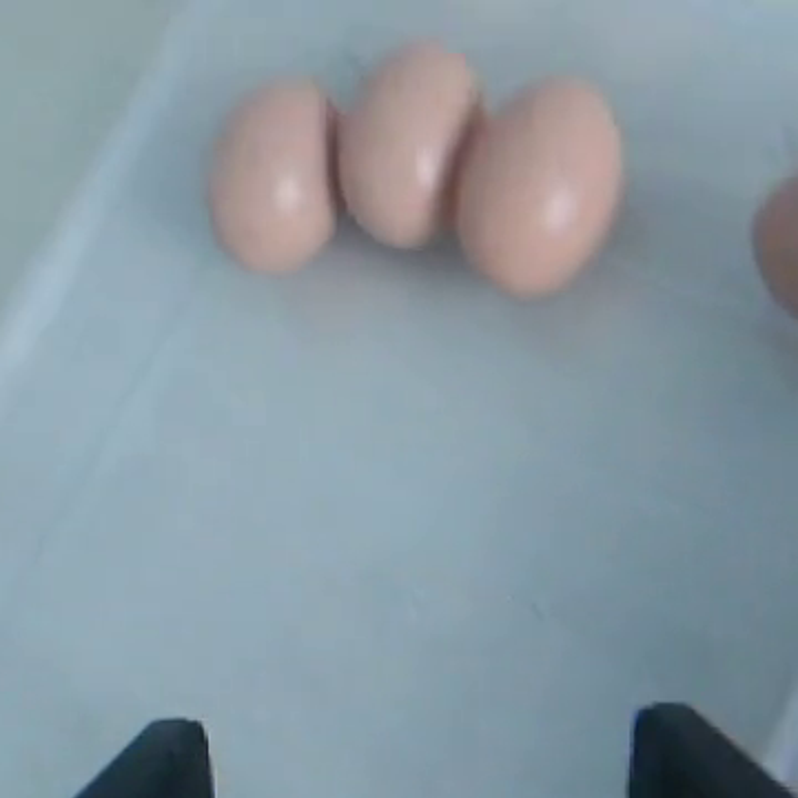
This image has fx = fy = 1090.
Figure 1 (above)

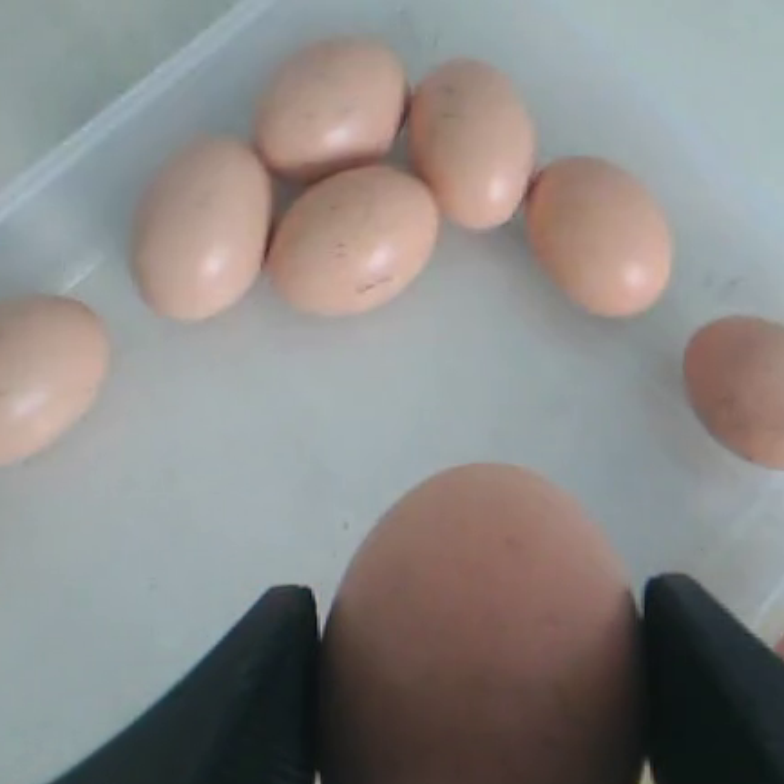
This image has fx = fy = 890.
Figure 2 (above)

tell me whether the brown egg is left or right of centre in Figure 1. left
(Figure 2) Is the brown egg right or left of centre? right
